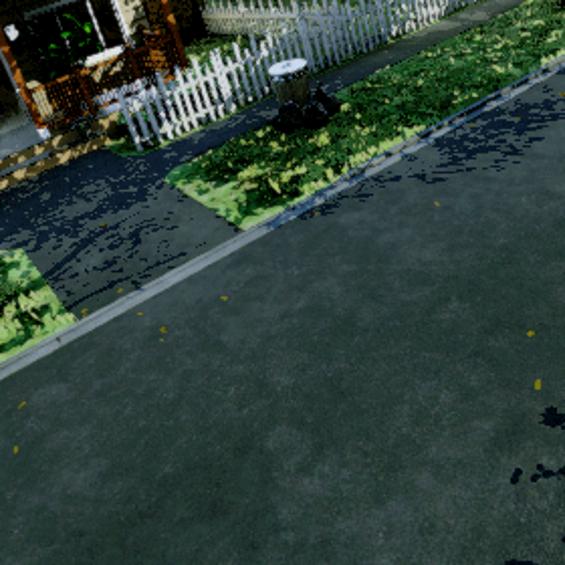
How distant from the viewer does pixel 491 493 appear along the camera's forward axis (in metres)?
4.24

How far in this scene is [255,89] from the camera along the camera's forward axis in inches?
481

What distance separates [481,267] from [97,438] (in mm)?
3809

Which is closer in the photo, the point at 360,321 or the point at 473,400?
the point at 473,400

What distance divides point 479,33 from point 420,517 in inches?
425

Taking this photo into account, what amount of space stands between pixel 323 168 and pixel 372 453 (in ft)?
17.0

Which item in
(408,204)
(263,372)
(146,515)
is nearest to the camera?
(146,515)

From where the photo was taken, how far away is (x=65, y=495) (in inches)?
204

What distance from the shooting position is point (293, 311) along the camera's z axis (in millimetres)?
6413

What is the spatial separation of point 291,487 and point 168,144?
811 centimetres

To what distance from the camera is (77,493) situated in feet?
16.9

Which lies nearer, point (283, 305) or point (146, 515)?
point (146, 515)

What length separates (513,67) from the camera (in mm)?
10593

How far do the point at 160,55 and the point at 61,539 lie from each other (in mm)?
11437

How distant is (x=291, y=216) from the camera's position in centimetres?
817

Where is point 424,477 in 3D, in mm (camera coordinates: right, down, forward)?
(948, 1268, 4466)

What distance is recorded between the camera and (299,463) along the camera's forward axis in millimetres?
4833

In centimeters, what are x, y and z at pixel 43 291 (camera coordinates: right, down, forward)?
(-296, 7, 805)

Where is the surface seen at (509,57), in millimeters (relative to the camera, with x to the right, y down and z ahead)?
(3992, -3990, 10998)

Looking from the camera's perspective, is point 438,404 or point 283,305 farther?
point 283,305

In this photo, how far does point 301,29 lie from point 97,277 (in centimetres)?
706

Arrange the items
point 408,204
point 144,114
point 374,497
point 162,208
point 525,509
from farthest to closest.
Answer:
point 144,114 > point 162,208 > point 408,204 > point 374,497 > point 525,509

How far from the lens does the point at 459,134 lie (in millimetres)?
8971
